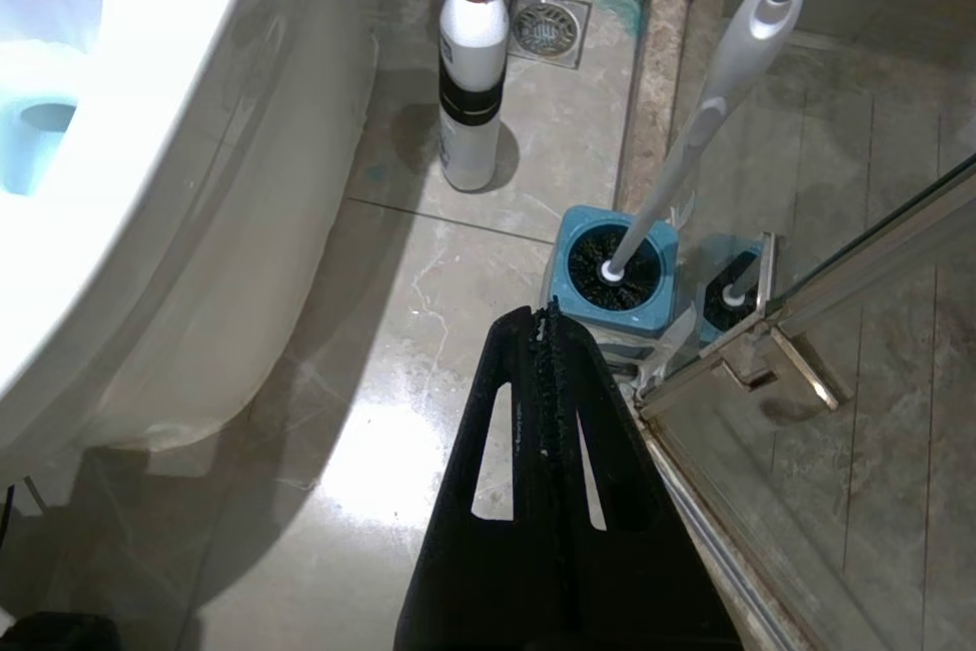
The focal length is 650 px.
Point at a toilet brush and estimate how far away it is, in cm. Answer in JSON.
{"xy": [612, 283], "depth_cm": 53.0}
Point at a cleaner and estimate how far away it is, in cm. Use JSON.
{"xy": [486, 43], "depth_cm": 51.7}
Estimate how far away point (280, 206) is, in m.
0.579
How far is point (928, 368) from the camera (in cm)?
28.4
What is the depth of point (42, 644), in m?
0.500
